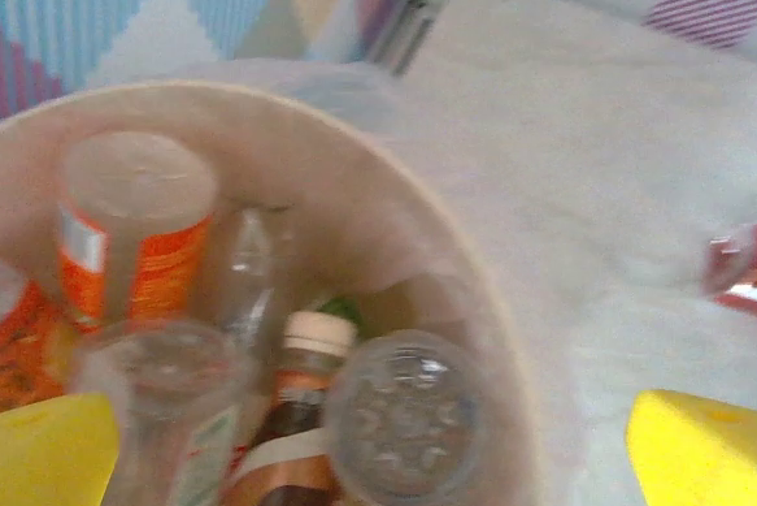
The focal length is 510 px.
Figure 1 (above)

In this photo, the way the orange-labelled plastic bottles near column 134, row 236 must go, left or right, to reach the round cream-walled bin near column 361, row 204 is right.
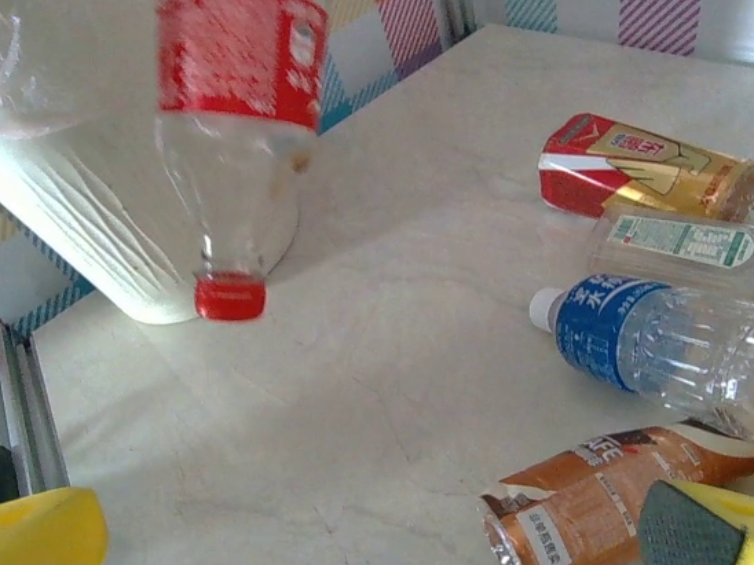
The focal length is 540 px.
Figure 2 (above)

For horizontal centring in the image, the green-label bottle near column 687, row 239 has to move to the left.
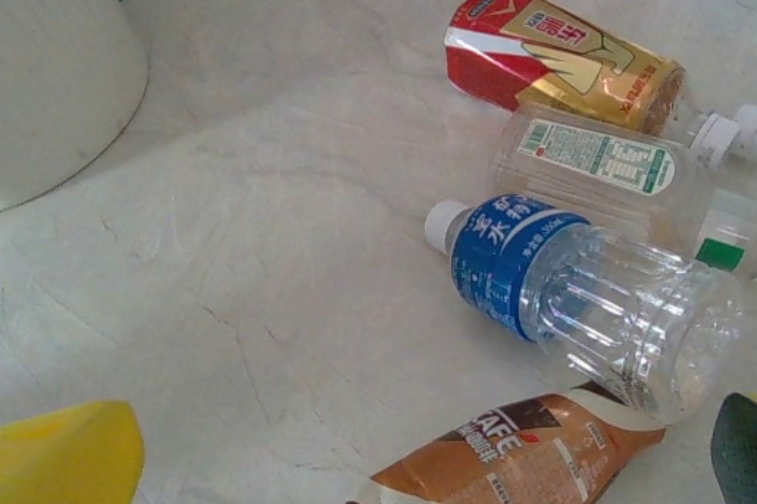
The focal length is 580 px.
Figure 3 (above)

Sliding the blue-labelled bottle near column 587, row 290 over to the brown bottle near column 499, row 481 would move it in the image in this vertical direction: down.
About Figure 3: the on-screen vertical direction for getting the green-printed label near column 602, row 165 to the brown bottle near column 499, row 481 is down
